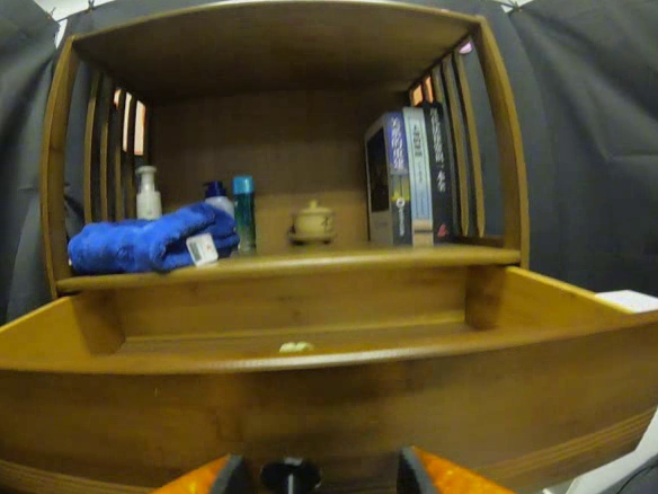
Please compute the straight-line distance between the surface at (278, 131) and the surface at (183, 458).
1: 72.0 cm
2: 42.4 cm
1
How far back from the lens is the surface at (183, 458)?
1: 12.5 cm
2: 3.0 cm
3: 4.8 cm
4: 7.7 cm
1
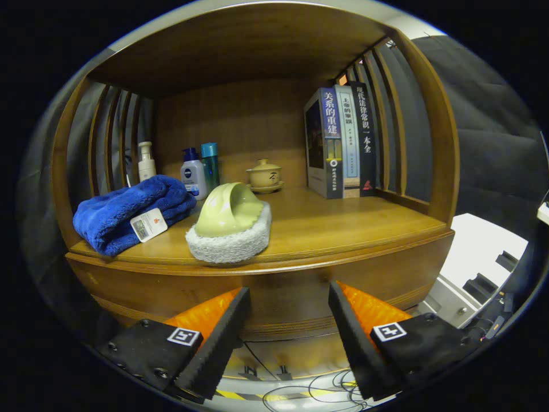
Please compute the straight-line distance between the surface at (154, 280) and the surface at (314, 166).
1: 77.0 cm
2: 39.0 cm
2
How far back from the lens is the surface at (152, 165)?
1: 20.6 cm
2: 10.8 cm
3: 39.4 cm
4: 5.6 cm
3
